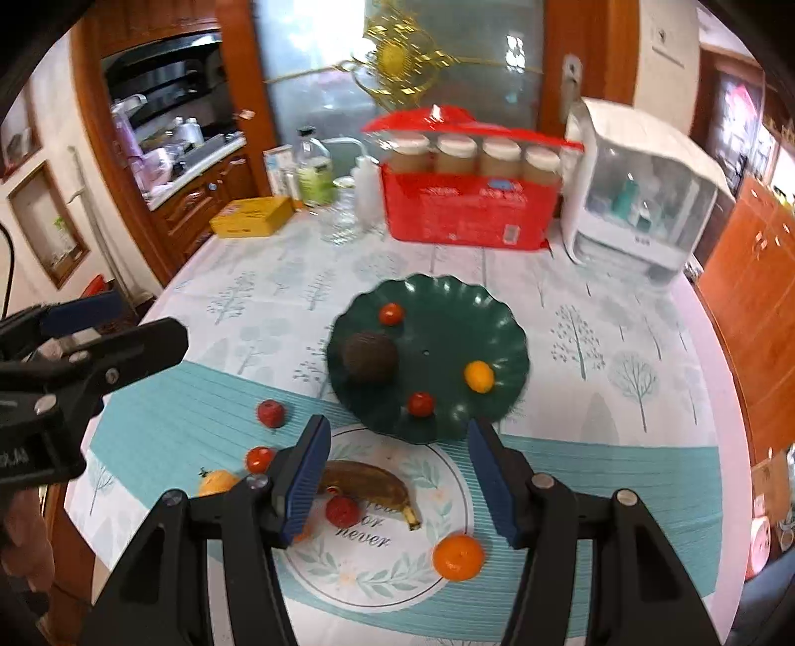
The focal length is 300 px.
How much jaw opening does the small yellow fruit require? -> 34 millimeters
Can you measure the brown banana at pixel [368, 484] to the dark green scalloped plate at pixel [446, 297]? -> 269 millimeters
Can you estimate how far the dark avocado at pixel [369, 358] is from the white plate at pixel [397, 571]? -> 220 millimeters
Which of the two, the white plate at pixel [397, 571] or the dark green scalloped plate at pixel [446, 297], is further from the camera? -> the dark green scalloped plate
